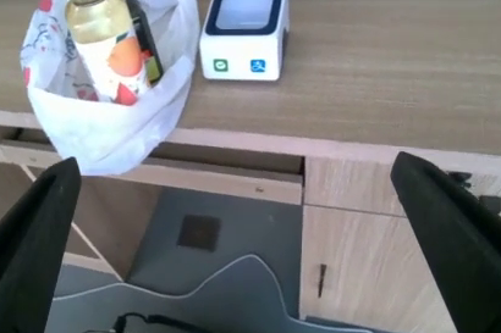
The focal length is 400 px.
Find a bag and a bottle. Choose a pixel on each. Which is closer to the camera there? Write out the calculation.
Bag: pixel (104, 133), depth ≈ 42.8 cm
Bottle: pixel (99, 20), depth ≈ 37.1 cm
Compare the depths: 37.1 < 42.8
Closer: bottle
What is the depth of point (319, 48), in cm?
51.1
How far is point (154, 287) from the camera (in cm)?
112.1
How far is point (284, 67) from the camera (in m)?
0.500
